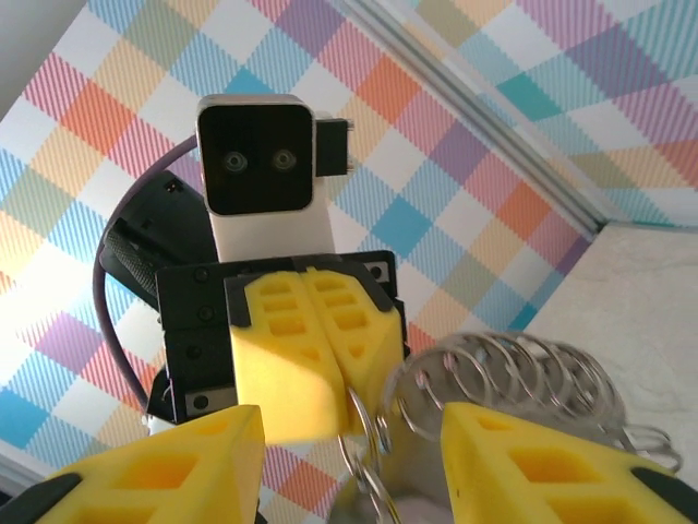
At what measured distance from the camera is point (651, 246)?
0.678 meters

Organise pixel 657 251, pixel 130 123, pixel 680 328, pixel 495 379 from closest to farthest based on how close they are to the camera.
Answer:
pixel 495 379 < pixel 680 328 < pixel 657 251 < pixel 130 123

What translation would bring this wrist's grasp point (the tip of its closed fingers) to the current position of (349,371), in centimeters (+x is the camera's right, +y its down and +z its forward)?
(0.0, -0.9, 1.2)

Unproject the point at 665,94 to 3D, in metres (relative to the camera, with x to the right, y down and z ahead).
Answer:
(0.360, -0.189, 0.475)

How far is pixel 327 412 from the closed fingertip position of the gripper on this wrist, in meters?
0.011

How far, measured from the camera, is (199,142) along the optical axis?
0.493 feet

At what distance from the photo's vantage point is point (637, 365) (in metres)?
0.569

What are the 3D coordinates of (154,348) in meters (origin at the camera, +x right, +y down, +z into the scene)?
(-0.342, 0.154, 0.770)

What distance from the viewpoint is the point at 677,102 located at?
47.2 cm

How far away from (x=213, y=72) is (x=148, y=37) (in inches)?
4.40

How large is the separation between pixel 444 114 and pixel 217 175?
0.709m

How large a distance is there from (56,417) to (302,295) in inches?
33.44

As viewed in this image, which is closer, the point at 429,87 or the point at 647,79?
the point at 647,79

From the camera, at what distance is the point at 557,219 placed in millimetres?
851

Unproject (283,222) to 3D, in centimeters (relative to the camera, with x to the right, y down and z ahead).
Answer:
(-2.4, -1.6, 17.0)

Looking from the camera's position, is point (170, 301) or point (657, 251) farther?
point (657, 251)

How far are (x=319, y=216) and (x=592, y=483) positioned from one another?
0.435 ft

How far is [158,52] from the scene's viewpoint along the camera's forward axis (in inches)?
27.47

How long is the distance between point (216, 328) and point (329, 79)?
0.672 m

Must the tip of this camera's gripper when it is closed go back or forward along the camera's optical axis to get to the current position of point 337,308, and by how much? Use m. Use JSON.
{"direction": "forward", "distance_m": 0.039}

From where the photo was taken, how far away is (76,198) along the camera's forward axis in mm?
715

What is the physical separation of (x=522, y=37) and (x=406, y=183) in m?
0.306

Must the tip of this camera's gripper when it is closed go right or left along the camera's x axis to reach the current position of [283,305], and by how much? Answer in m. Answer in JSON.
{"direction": "left", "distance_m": 0.020}

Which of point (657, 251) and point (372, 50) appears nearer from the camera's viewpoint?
point (657, 251)

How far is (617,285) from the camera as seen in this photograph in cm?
68.3

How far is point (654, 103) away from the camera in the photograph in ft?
1.627

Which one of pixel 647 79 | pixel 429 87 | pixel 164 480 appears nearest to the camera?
pixel 164 480
